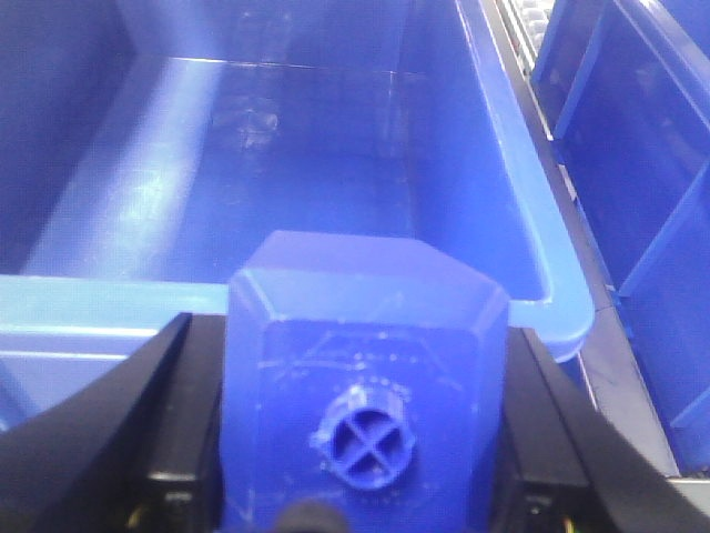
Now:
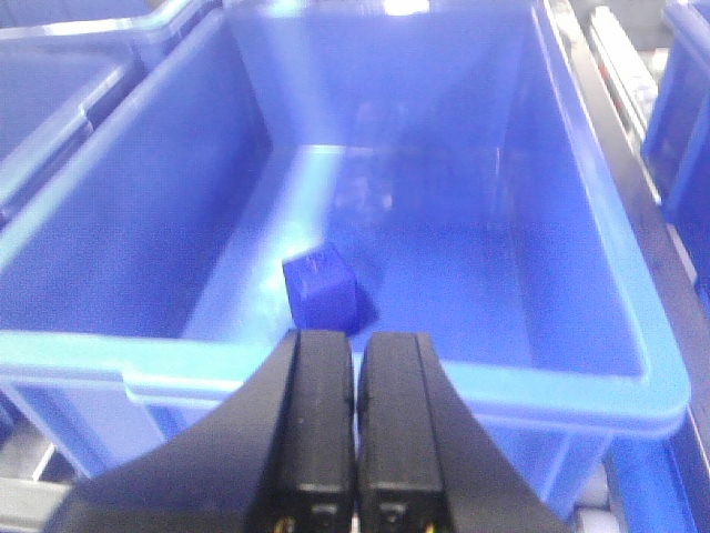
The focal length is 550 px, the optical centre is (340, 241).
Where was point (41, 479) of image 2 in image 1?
out of view
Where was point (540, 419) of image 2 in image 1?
hidden
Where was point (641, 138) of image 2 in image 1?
[530, 65]
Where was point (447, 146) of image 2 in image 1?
[338, 64]
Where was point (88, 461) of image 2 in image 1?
out of view
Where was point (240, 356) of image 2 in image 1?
[64, 297]
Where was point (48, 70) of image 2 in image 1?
out of view
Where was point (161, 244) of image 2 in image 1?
out of view
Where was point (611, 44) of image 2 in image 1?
out of view
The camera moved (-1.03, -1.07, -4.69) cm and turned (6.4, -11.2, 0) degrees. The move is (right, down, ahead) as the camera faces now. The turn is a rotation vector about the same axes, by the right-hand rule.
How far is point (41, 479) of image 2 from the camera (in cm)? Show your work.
Match in image 1: out of view, so can't triangulate
Estimated depth: about 37.3 cm
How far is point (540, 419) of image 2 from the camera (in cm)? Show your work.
Match in image 1: hidden, so can't triangulate
Estimated depth: about 22.1 cm
